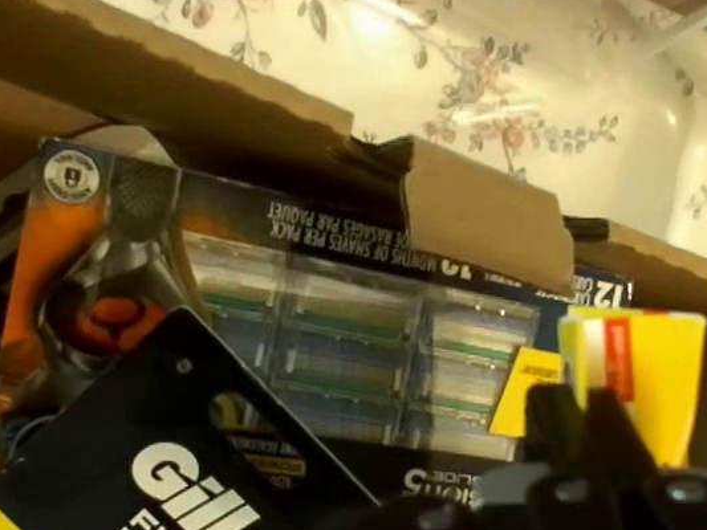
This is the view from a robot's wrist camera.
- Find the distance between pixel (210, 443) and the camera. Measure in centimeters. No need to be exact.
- The depth is 26 cm.
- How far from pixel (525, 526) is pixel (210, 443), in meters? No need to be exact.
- About 0.15 m, straight-line.
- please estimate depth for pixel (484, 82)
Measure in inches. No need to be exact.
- The camera is 16 in from pixel (484, 82).
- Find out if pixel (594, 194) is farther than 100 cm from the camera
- no
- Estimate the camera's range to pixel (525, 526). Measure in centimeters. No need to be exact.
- Roughly 12 cm from the viewpoint.
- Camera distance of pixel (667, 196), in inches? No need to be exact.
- It's about 17 in away.
